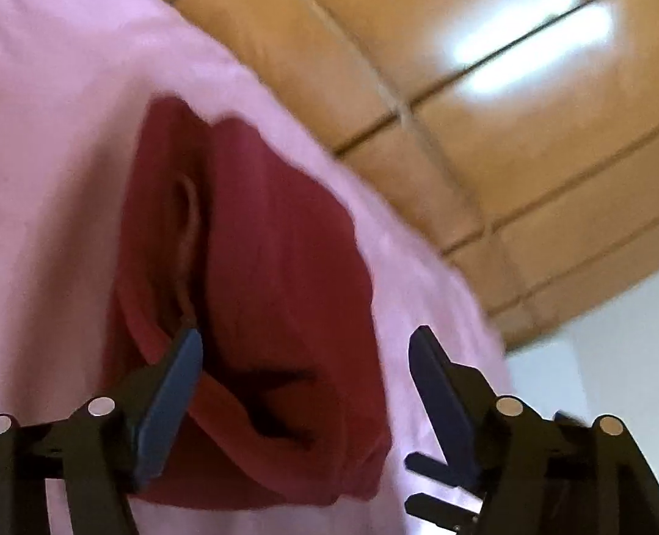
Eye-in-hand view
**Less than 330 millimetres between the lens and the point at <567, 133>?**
Nope.

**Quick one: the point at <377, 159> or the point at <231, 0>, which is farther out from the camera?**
The point at <377, 159>.

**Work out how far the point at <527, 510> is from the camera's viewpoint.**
Approx. 51 millimetres.

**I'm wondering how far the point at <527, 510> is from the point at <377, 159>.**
Approx. 648 millimetres.

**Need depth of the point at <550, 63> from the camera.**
Approx. 490 millimetres.

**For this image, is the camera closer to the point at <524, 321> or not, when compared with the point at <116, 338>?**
Nope.

